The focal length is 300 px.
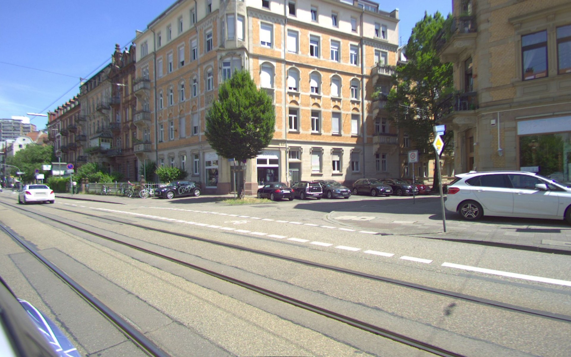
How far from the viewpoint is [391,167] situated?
34.8m

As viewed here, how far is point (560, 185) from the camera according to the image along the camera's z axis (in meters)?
8.45

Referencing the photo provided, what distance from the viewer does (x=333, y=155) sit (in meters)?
31.5

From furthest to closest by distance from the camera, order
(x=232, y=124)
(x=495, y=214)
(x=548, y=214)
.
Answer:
(x=232, y=124) → (x=495, y=214) → (x=548, y=214)

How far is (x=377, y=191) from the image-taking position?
26084 mm

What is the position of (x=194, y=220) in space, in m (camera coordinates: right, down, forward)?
(-3.27, 1.60, 11.22)

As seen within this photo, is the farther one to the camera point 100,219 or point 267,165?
point 267,165

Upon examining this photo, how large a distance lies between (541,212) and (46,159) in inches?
3013

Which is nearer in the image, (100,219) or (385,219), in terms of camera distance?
(385,219)

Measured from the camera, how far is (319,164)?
30.7 meters

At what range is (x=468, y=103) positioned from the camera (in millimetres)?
15009

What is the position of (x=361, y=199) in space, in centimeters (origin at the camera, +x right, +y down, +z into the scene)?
(643, 172, 2370)

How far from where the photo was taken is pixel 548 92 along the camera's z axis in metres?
12.3

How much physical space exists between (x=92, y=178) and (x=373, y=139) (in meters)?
34.6

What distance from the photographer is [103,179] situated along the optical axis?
35.2m

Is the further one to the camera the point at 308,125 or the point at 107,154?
the point at 107,154

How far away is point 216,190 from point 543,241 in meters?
24.2

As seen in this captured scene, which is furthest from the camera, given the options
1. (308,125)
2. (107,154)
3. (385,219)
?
(107,154)

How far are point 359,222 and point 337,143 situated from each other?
2162cm

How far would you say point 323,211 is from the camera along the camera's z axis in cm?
1493

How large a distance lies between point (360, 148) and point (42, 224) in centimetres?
2862

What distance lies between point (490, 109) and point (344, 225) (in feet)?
30.7

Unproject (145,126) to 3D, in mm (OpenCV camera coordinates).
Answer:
(-17126, -6249, 37532)
